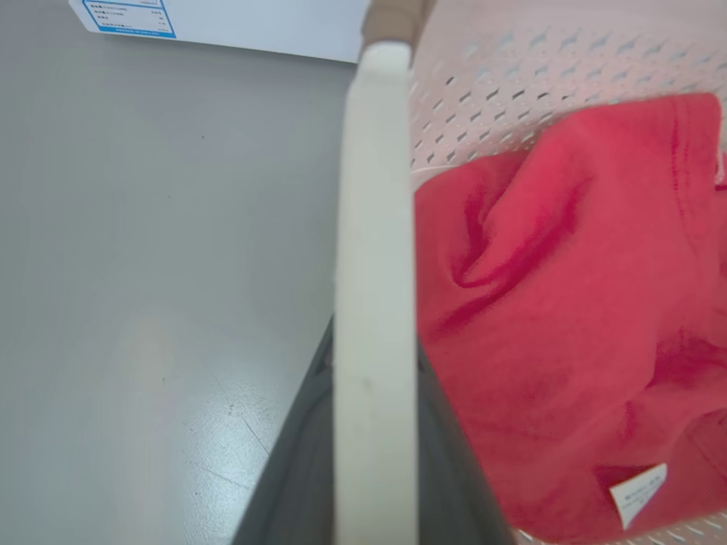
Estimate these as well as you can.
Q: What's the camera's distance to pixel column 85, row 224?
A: Around 7.1 inches
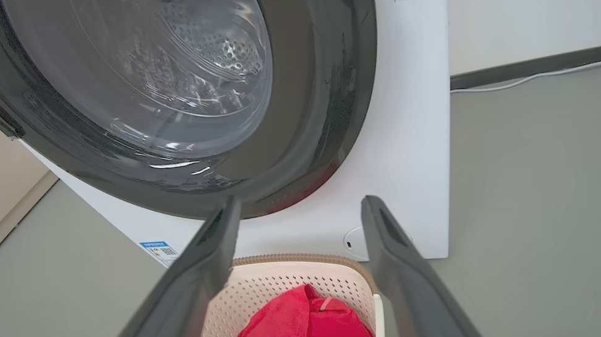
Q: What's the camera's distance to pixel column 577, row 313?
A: Around 15.6 inches
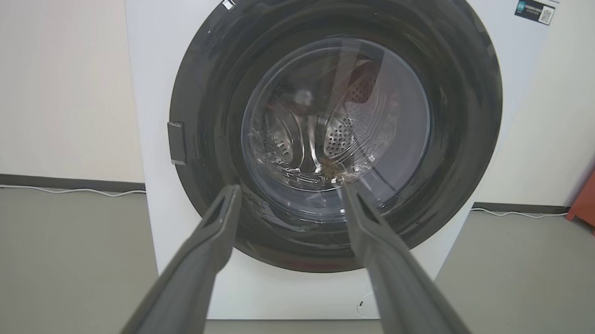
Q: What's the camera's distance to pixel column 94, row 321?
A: Around 20.8 inches
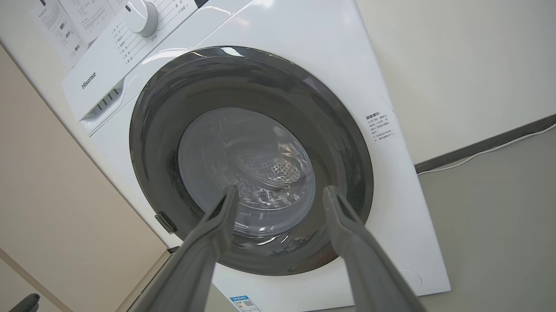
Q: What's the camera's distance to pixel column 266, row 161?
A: Around 16.6 inches
